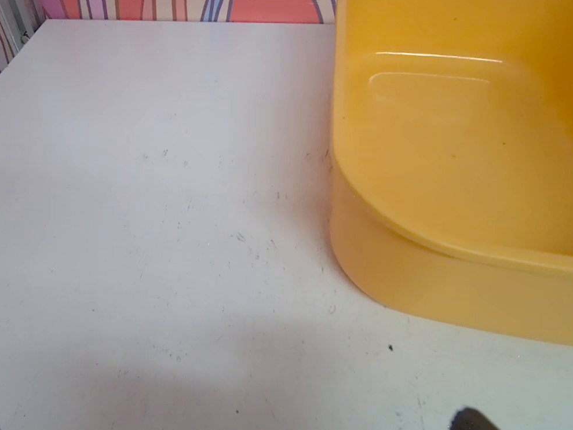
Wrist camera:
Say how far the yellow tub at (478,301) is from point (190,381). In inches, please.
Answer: 4.7
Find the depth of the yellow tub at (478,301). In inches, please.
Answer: 6.8
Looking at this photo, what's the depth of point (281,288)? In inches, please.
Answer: 7.9
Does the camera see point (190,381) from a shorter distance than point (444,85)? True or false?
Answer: true
